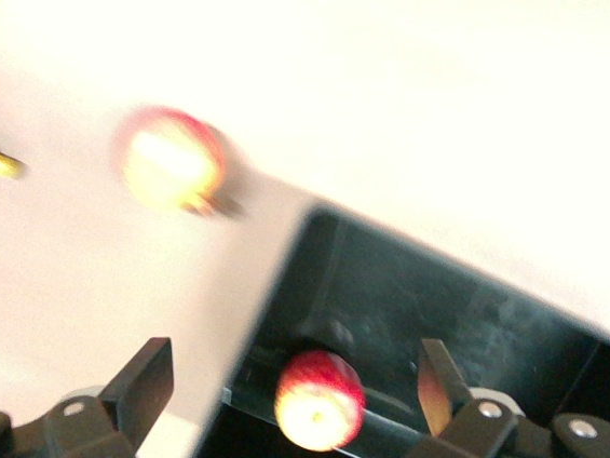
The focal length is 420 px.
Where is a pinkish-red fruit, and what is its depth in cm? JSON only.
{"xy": [171, 160], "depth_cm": 29.6}
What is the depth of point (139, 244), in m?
0.376
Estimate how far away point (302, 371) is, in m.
0.343
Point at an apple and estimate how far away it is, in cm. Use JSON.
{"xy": [319, 398], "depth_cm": 32.5}
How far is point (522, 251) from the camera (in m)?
0.375
